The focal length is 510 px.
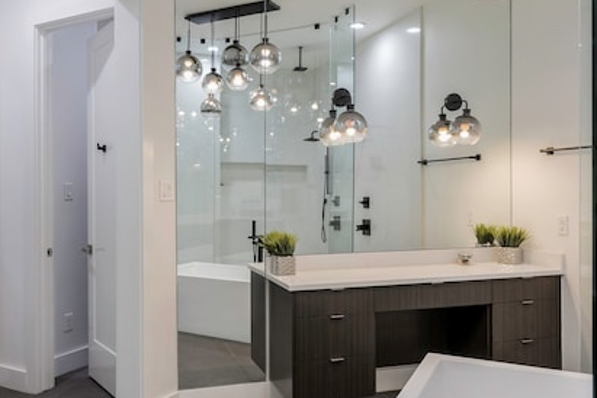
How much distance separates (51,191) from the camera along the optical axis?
3.27 metres

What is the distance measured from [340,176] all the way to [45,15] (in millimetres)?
2202

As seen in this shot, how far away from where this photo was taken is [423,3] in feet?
12.3

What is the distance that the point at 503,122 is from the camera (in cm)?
378

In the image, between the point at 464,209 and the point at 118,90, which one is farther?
the point at 464,209

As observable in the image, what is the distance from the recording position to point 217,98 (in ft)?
11.2

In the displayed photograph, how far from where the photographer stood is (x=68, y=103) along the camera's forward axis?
3547 mm

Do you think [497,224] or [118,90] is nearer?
[118,90]

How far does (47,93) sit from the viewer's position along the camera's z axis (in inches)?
126

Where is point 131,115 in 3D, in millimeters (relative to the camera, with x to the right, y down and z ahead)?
(-923, -461, 2740)

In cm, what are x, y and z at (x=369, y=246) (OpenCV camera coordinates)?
(48, 32, 358)

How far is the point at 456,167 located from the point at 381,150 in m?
0.58

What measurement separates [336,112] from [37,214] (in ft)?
6.64

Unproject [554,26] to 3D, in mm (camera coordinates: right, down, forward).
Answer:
(1635, -1110, 3401)

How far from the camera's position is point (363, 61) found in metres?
3.63

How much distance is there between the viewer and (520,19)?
3657 millimetres

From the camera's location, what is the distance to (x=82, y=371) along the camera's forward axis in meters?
3.62

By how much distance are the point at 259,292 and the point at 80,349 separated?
59.2 inches

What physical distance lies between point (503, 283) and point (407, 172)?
3.19ft

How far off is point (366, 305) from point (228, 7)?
2053 mm
